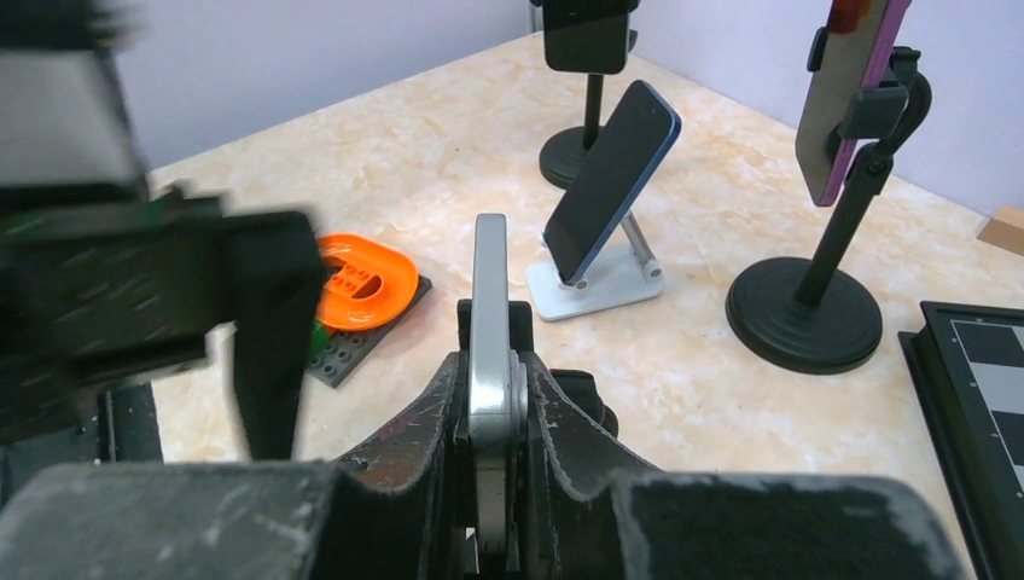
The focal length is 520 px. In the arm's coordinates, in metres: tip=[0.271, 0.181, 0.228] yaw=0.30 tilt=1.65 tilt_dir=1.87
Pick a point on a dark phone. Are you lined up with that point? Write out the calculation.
Dark phone: at (585, 23)
Where the gripper would land if lowered straight down: (498, 365)
Gap right in the picture ≈ 0.060 m
Gap up in the picture ≈ 0.359 m
Picture right, in the arm's axes = (cos(yaw), sin(yaw)) = (cos(0.30), sin(0.30)) = (0.955, 0.296)
Picture up, in the arm's axes = (-sin(yaw), cos(yaw)) = (-0.296, 0.955)
Move = gap right × picture right + gap up × picture up = 0.060 × (0.955, 0.296) + 0.359 × (-0.296, 0.955) = (-0.049, 0.361) m
New position = tip + move = (0.271, 0.181) + (-0.049, 0.361) = (0.222, 0.542) m
Distance to move = √((-0.049)² + 0.361²) = 0.364 m
Lined up (within 0.02 m)? 0.364 ≥ 0.02, so no
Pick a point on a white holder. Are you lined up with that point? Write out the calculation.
White holder: at (620, 283)
Where the gripper would land if lowered straight down: (498, 365)
Gap right in the picture ≈ 0.084 m
Gap up in the picture ≈ 0.234 m
Picture right, in the arm's axes = (cos(yaw), sin(yaw)) = (cos(0.30), sin(0.30)) = (0.955, 0.296)
Picture up, in the arm's axes = (-sin(yaw), cos(yaw)) = (-0.296, 0.955)
Move = gap right × picture right + gap up × picture up = 0.084 × (0.955, 0.296) + 0.234 × (-0.296, 0.955) = (0.011, 0.248) m
New position = tip + move = (0.271, 0.181) + (0.011, 0.248) = (0.282, 0.429) m
Distance to move = √(0.011² + 0.248²) = 0.248 m
Lined up (within 0.02 m)? 0.248 ≥ 0.02, so no
